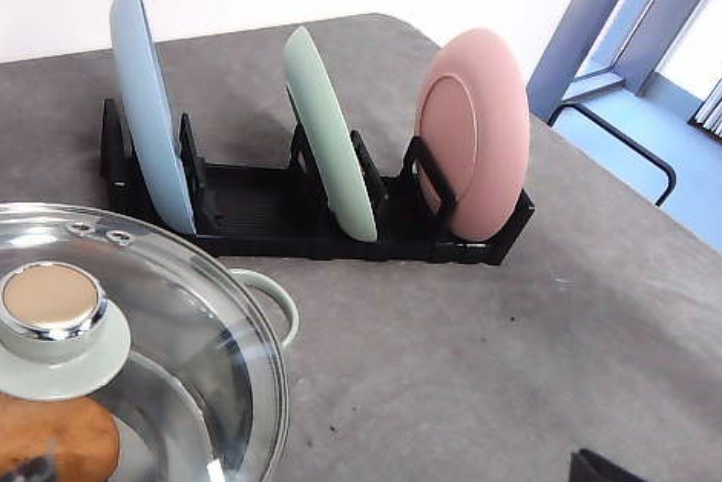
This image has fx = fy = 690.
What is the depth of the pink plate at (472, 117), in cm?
64.1
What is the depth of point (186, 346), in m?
0.45
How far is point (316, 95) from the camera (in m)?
0.57
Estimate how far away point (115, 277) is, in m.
0.43
